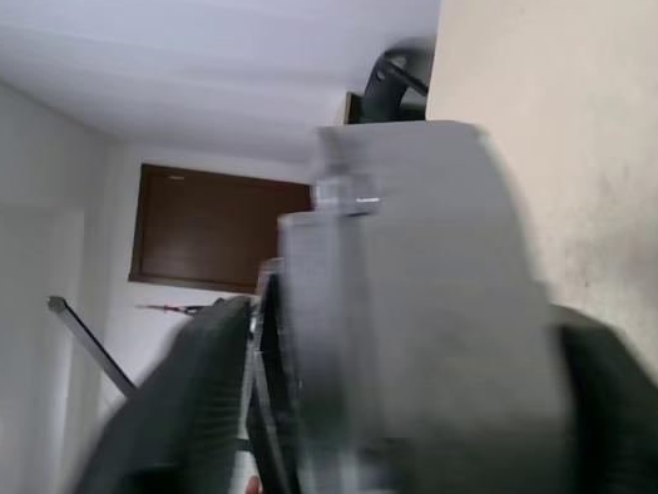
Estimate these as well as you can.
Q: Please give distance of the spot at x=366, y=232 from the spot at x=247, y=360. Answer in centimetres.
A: approximately 3.9 centimetres
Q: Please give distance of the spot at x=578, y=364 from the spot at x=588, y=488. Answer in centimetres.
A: approximately 1.7 centimetres
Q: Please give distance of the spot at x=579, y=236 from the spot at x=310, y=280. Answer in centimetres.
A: approximately 24.6 centimetres
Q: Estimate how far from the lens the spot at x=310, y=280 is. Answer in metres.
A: approximately 0.082 metres
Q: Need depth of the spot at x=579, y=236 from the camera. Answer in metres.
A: approximately 0.281 metres
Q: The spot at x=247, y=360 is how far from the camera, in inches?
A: approximately 3.9 inches
